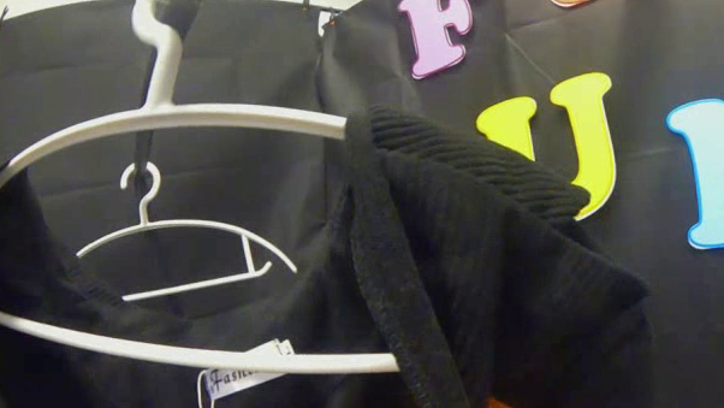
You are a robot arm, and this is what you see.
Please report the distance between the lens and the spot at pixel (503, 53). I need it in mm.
757 mm
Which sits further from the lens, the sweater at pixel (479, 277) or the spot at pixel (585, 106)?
the spot at pixel (585, 106)
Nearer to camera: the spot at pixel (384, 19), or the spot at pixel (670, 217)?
the spot at pixel (670, 217)
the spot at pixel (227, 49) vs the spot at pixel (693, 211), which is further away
the spot at pixel (227, 49)
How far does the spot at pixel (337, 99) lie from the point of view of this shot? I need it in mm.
1129 mm
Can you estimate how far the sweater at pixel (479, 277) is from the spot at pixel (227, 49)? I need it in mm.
1319 mm
